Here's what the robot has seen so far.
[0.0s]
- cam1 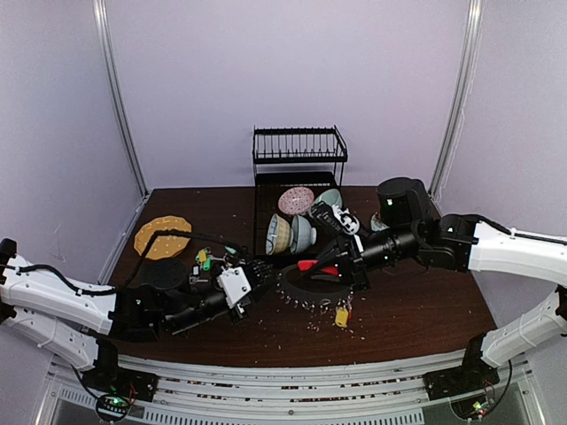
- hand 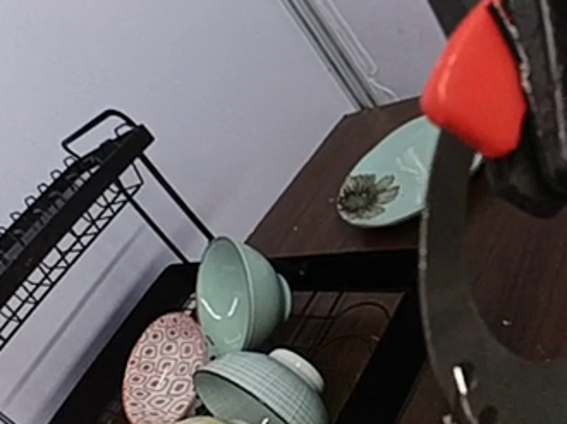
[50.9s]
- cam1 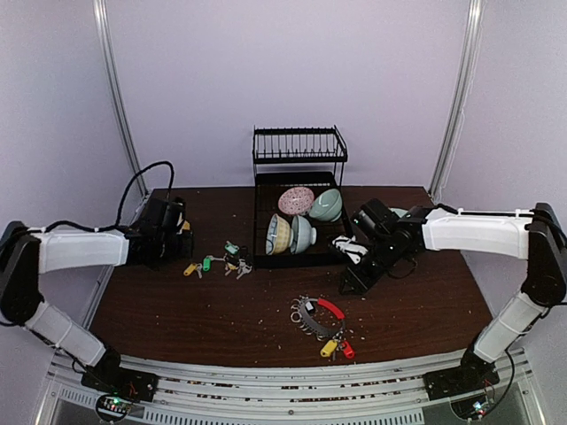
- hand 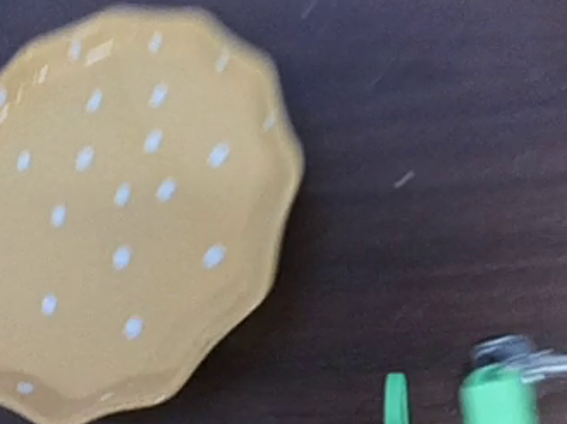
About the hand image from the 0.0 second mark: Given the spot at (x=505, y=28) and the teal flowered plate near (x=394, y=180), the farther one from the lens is the teal flowered plate near (x=394, y=180).
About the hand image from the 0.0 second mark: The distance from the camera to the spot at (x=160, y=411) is 52.8 centimeters.
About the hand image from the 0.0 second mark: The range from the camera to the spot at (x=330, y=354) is 49.1 centimeters.
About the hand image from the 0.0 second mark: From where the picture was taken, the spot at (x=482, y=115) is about 8.0 centimeters away.
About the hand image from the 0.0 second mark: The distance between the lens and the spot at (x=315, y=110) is 91.1 centimeters.
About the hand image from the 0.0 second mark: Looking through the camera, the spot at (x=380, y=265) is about 46.6 centimeters away.
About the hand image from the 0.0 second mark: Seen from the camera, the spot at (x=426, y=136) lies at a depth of 67.6 centimeters.
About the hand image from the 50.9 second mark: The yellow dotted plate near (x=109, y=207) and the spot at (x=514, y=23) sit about 20.8 centimeters from each other.
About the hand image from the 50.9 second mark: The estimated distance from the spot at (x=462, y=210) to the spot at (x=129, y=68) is 16.8 centimeters.
